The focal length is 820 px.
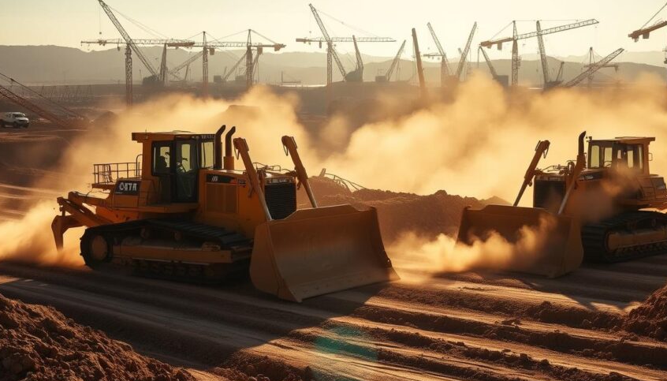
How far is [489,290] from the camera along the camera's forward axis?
1558 centimetres

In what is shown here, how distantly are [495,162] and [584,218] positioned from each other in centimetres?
1506

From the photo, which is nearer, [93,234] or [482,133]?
[93,234]

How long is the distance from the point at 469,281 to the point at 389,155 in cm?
2226

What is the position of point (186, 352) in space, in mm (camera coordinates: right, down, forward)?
(-2211, 2432, 12472)

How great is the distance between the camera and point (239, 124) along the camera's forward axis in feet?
151

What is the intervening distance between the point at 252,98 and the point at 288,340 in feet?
205

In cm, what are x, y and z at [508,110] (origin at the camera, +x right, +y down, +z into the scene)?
(960, -438, 4482)

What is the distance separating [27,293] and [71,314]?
2.05 m

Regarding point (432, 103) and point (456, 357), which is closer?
point (456, 357)

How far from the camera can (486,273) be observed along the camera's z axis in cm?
1728

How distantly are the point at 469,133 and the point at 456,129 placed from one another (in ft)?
3.56

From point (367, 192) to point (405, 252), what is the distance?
22.5 ft

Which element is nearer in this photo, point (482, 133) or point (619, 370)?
point (619, 370)

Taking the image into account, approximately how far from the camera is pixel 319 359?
1178cm

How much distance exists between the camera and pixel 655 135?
31297 millimetres

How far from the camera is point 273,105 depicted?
65154 mm

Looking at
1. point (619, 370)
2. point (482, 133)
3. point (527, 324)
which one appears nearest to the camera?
point (619, 370)

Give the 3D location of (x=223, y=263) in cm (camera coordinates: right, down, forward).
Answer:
(-217, 145, 1633)

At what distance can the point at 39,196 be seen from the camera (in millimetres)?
33936

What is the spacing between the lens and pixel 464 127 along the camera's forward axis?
4338 centimetres

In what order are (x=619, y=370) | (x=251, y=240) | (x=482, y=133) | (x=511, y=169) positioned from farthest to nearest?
1. (x=482, y=133)
2. (x=511, y=169)
3. (x=251, y=240)
4. (x=619, y=370)

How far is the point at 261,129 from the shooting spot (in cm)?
4398
